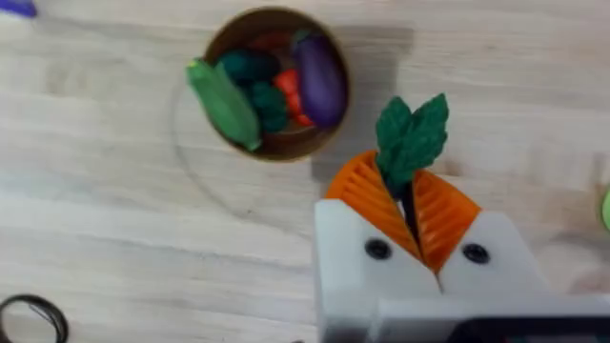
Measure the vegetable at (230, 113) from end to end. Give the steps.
Physical size ≈ 9.6 cm
Endpoints: (195, 60), (254, 149)
Size in pixels = √((254 - 195)² + (149 - 60)²) = 107 px
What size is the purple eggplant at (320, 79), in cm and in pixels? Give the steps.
Physical size ≈ 8.9 cm
Endpoints: (314, 35), (328, 127)
Size in pixels = √((328 - 314)² + (127 - 35)²) = 93 px
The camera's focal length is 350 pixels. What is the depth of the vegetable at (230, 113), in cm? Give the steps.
Distance = focal length × physical size / size in pixels = 350 × 9.6 / 107 = 31.4 cm
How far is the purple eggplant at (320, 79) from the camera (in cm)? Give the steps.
Distance = focal length × physical size / size in pixels = 350 × 8.9 / 93 = 33.5 cm
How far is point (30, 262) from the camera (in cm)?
46.1
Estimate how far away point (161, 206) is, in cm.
44.6
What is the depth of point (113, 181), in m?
0.448
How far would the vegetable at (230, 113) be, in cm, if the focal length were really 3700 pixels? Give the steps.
Distance = focal length × physical size / size in pixels = 3700 × 9.6 / 107 = 332.0 cm
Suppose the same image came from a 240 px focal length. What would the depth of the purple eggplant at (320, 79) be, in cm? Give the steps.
Distance = focal length × physical size / size in pixels = 240 × 8.9 / 93 = 23.0 cm
